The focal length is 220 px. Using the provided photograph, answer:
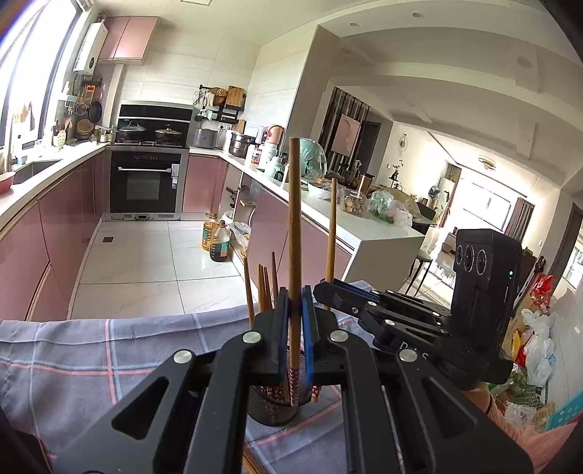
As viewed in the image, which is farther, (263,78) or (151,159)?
(263,78)

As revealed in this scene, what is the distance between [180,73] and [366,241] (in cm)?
271.2

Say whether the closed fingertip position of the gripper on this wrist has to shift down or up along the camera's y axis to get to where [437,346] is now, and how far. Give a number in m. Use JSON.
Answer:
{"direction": "down", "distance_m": 0.035}

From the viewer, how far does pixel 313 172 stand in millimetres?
1684

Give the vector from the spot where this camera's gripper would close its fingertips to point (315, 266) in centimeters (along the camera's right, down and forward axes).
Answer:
(9.6, 9.6, 82.8)

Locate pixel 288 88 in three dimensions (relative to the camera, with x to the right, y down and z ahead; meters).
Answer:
(-0.042, -1.290, 1.655)

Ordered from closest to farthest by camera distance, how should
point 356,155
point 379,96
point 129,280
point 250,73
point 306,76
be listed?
point 129,280 → point 306,76 → point 250,73 → point 379,96 → point 356,155

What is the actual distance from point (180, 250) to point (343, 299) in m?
1.913

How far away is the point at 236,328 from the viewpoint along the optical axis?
37.2 cm

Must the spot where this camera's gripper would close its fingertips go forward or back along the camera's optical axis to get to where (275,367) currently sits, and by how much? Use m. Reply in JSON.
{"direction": "back", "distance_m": 0.063}

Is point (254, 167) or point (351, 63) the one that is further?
point (351, 63)

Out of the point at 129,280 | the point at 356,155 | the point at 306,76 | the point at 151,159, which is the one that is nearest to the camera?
the point at 129,280

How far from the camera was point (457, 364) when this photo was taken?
8.8cm

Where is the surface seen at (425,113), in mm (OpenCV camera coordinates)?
(2385, -2206, 3104)

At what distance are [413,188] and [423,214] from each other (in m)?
3.317

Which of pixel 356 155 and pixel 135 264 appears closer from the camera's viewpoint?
pixel 135 264

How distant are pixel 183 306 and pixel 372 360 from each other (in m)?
1.451

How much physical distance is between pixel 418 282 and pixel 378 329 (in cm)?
329.1

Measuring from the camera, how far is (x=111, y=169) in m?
1.553

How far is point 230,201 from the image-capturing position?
1.928 m

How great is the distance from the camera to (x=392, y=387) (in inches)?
2.44

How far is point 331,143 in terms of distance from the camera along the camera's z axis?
138.73 inches

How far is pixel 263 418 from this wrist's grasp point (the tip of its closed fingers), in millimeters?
222

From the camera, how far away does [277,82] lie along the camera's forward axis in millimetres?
1818

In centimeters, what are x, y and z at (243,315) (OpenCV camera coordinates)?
(-9.5, 15.1, 40.0)

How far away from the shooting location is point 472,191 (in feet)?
16.107

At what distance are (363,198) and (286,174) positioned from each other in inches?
21.62
